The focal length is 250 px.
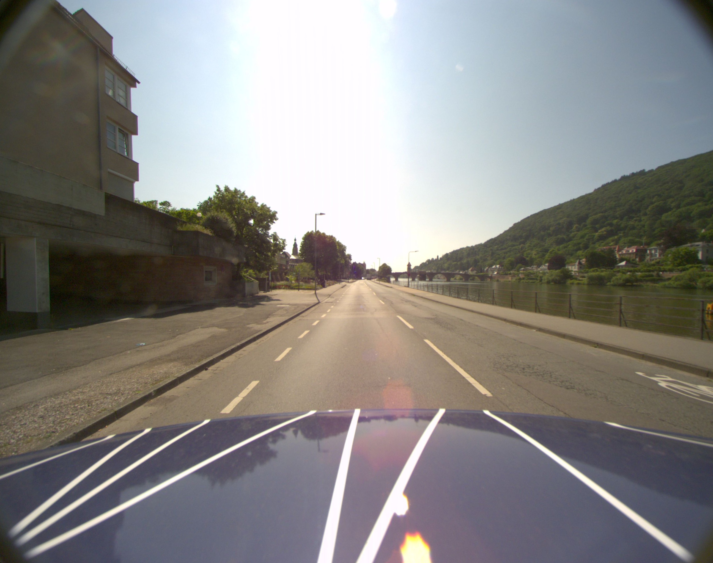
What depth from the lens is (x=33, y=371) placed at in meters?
4.42

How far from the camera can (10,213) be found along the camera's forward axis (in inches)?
248

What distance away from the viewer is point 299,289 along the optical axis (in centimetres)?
3113

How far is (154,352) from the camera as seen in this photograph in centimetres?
573

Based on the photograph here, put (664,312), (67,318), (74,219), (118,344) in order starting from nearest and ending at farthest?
(118,344) < (664,312) < (74,219) < (67,318)

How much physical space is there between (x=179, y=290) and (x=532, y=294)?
1847 centimetres

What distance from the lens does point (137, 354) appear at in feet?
18.2

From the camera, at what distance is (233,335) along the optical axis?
7.70m

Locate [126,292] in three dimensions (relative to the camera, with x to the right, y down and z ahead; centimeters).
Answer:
(-1122, 41, 1217)

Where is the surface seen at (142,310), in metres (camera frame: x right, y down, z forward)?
(-9.89, 1.22, 11.49)

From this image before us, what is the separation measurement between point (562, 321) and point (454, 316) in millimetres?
4270

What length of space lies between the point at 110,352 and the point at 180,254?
7871mm

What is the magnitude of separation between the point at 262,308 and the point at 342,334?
763 cm

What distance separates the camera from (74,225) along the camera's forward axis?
25.4 feet

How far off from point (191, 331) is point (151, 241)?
571 cm

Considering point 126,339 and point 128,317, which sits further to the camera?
point 128,317

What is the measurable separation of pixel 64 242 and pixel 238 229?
11.2 m

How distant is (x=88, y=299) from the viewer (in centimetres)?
1189

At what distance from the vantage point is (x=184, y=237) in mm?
12220

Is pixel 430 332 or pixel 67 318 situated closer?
pixel 430 332

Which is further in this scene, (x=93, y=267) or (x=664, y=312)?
(x=93, y=267)

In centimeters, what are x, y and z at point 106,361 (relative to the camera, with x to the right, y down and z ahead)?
(-508, 155, 505)

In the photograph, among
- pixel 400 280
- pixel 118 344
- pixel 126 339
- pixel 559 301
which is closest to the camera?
pixel 118 344
